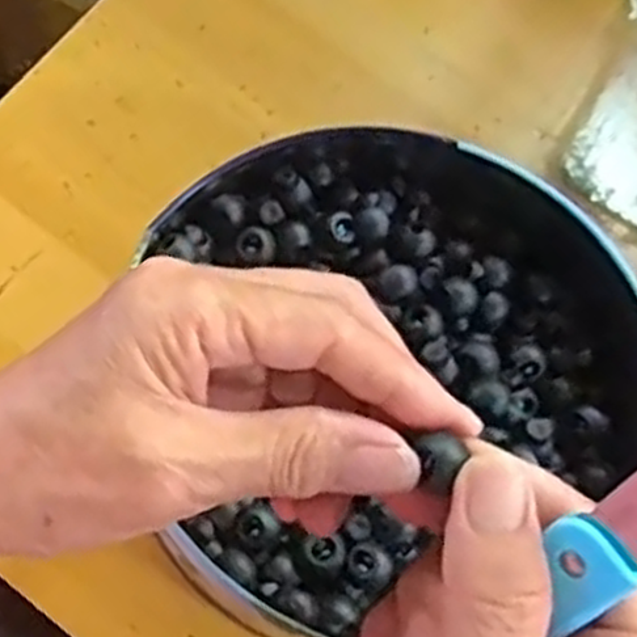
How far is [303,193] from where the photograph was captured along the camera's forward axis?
0.377m

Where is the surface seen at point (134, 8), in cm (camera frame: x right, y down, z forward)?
(-8.6, -14.4, 43.9)

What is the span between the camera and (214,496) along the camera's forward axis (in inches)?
9.34

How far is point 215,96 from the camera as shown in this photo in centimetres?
43.9

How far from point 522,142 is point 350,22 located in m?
0.100

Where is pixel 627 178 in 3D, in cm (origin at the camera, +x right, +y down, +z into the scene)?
(13.8, -6.3, 45.3)

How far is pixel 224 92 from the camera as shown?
0.440 metres

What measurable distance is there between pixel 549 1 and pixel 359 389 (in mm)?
303

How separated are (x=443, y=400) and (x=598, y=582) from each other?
55 mm

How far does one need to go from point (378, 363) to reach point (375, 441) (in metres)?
0.019

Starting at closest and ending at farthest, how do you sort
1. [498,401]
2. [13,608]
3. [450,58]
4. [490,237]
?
[498,401]
[490,237]
[450,58]
[13,608]

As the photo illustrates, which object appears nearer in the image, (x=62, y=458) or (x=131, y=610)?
(x=62, y=458)

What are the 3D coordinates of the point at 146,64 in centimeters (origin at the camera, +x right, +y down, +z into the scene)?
(-7.9, -11.6, 43.4)

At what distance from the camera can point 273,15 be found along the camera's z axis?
0.458m

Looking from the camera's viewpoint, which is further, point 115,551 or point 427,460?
point 115,551

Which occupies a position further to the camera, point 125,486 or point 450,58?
point 450,58

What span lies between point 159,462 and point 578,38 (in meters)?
0.337

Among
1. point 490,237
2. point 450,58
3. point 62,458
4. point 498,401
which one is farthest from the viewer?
point 450,58

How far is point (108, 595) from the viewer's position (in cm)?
37.0

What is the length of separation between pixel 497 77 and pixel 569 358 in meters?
0.153

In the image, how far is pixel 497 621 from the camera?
0.730ft

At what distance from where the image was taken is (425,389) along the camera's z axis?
0.251 meters

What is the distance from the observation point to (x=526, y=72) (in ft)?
1.533
